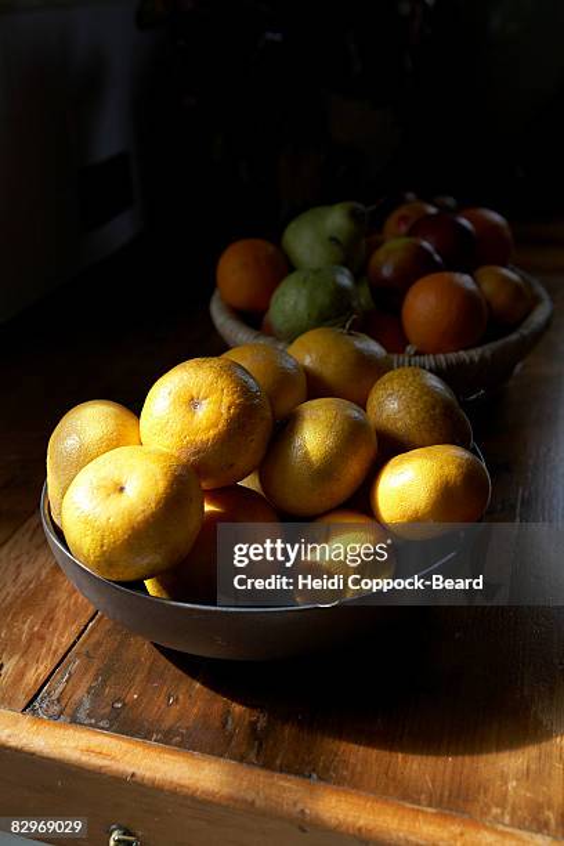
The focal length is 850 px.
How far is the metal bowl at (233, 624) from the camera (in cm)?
51.0
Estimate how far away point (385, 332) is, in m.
0.93
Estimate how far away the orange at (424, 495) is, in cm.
53.5
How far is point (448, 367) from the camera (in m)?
0.90
